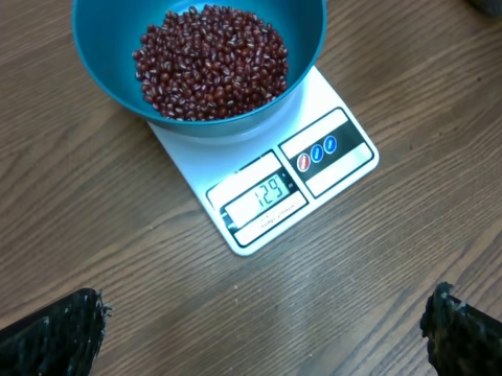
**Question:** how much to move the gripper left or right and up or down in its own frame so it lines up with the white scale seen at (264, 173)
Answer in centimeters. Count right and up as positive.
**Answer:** (-0.4, -4.1)

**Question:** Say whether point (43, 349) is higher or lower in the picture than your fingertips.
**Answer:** Lower

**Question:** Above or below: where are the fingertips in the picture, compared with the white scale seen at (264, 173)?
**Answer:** Below

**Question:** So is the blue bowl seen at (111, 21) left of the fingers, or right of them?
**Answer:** left

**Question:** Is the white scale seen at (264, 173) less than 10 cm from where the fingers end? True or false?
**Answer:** False

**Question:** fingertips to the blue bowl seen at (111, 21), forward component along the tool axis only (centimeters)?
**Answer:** 20.6

